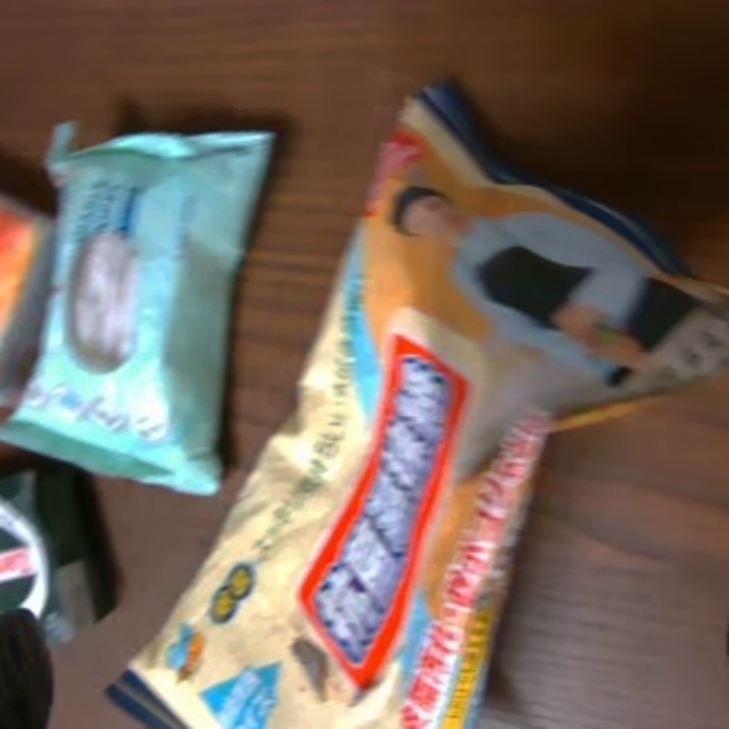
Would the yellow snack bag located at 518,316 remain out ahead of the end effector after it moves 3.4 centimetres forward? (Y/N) Y.
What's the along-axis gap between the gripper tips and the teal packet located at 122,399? 13.8 centimetres.
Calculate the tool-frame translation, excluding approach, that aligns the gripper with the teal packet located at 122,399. Left 8.0 centimetres / down 2.7 centimetres.
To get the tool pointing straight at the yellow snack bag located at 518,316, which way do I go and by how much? Right 3.2 centimetres / up 2.2 centimetres.
